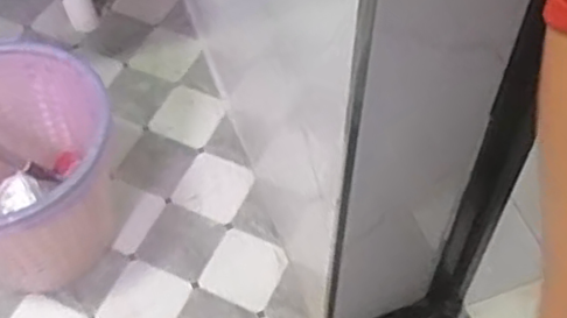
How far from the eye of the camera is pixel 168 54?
55.66 inches

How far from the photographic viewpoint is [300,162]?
1239 mm

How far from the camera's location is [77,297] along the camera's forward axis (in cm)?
112.8

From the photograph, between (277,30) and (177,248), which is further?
(277,30)

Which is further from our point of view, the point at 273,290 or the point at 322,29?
the point at 322,29

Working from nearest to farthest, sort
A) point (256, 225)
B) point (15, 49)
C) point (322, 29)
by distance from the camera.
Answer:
point (15, 49)
point (256, 225)
point (322, 29)

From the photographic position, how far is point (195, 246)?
1178mm

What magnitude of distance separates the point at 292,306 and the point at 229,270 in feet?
0.36

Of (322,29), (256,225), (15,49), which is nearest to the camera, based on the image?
(15,49)

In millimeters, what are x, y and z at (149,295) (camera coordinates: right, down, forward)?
(-194, 198, 1137)

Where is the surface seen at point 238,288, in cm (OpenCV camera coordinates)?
(-6.5, 18.8, 113.5)

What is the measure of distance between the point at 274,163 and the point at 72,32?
52.3 cm

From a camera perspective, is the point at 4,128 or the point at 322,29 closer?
the point at 4,128

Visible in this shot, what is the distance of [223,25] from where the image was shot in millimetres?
1416

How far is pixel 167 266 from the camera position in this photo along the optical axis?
115.9cm

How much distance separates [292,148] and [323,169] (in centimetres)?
6.3

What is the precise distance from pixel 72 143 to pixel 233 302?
0.35 meters

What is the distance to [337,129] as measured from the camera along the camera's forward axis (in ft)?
4.09

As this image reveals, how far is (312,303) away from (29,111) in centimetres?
50.1

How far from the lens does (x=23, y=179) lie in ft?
3.58

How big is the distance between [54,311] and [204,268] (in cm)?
22.0

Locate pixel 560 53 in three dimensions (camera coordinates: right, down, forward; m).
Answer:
(0.157, -0.060, 0.432)

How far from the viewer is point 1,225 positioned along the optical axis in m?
0.90
